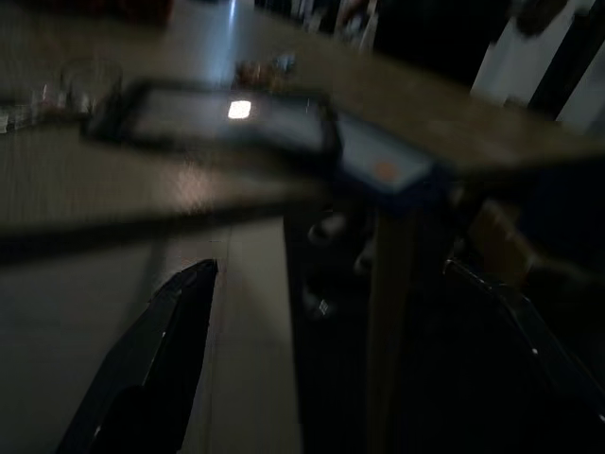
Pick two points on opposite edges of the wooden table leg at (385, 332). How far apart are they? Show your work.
Physical span ~ 5.1 cm
Endpoints: (368, 331), (402, 334)
Span in the image = sqrt((402 - 368)**2 + (334 - 331)**2) = 34 px
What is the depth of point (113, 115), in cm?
19.7
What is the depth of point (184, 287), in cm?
9.2
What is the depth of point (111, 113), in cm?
19.9
